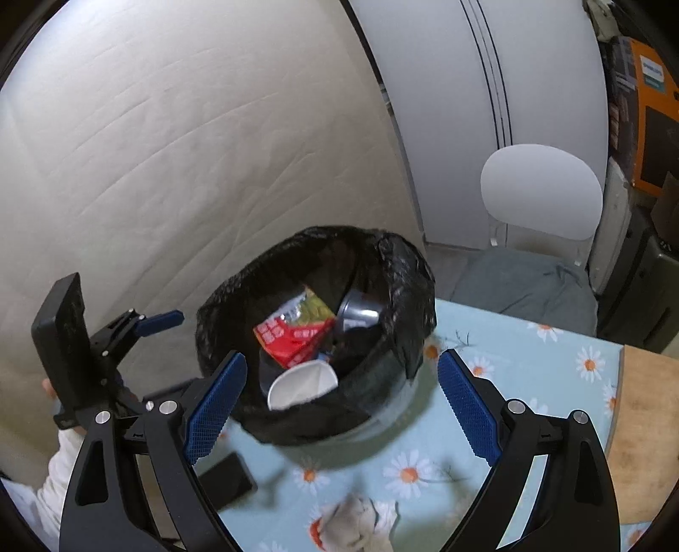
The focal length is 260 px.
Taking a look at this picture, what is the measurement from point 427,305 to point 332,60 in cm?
70.0

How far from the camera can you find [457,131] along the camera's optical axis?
3.007ft

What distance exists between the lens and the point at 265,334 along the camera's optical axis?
34.0cm

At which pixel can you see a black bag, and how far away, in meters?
[408, 272], 0.211 meters

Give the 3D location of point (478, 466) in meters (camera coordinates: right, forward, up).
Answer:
(0.164, 0.218, -0.217)

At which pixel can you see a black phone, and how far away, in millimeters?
[229,476], 298 millimeters

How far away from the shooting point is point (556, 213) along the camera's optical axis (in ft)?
1.806

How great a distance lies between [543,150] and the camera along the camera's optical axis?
1.650ft

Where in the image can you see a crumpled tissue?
[357,522]

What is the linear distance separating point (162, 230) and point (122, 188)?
10.1cm

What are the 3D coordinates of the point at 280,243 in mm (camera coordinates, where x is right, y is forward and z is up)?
(-78, 347, 53)

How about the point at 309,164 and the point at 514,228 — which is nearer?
the point at 309,164

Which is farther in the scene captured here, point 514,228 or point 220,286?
point 514,228

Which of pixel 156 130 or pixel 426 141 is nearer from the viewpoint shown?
pixel 156 130

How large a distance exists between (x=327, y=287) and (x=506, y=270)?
2.070 ft

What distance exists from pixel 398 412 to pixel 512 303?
0.570 meters

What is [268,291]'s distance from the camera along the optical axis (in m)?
0.367

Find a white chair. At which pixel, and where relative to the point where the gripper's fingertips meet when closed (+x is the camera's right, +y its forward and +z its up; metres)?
[539, 200], offset (0.588, 0.442, 0.277)

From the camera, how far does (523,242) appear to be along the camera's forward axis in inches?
42.11

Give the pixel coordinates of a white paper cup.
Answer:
(301, 382)

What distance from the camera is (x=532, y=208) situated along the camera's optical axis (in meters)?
0.606

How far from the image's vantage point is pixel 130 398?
0.141m
